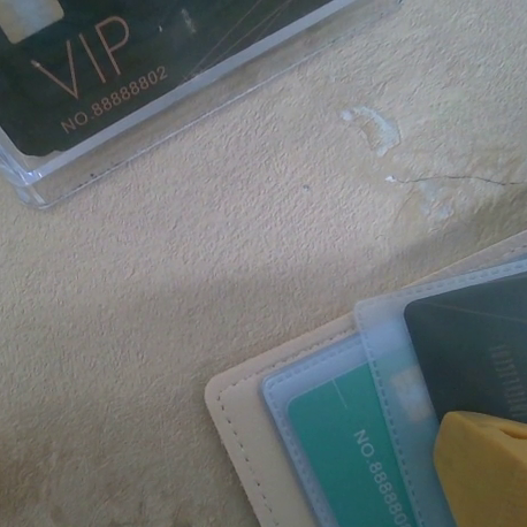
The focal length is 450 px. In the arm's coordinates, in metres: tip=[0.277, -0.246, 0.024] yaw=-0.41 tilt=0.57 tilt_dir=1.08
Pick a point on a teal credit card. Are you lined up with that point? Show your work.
Teal credit card: at (322, 403)
Where the gripper would land: (206, 427)
Offset right in the picture ≈ 0.025 m
Offset up in the picture ≈ 0.006 m
Picture right, in the arm's axes = (cos(yaw), sin(yaw)) = (cos(-0.41), sin(-0.41)) = (0.917, -0.399)
Picture up, in the arm's axes = (-sin(yaw), cos(yaw)) = (0.399, 0.917)
Move = offset right × picture right + offset up × picture up = 0.025 × (0.917, -0.399) + 0.006 × (0.399, 0.917) = (0.025, -0.004) m
New position = tip + move = (0.277, -0.246) + (0.025, -0.004) = (0.302, -0.250) m
Distance to move = √(0.025² + (-0.004)²) = 0.025 m
Lined up (within 0.02 m)? 0.025 ≥ 0.02, so no
